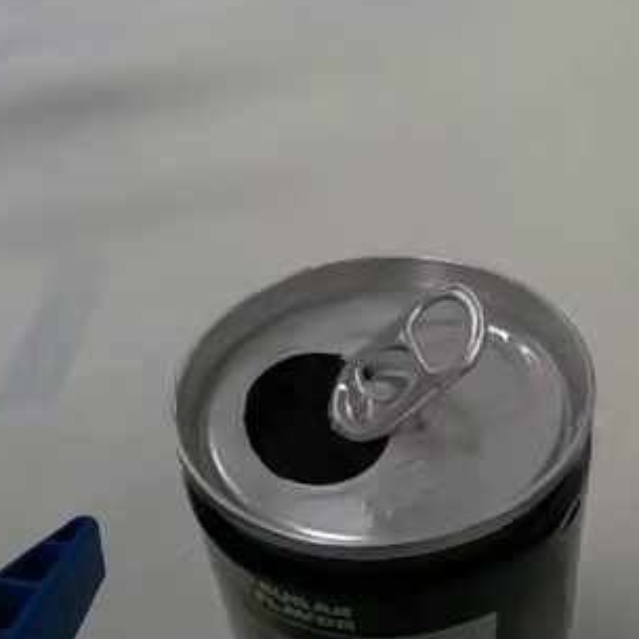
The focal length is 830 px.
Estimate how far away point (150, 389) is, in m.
0.256
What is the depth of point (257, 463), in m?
0.095
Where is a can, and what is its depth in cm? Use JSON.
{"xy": [392, 608], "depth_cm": 8.9}
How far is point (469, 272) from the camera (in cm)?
11.7
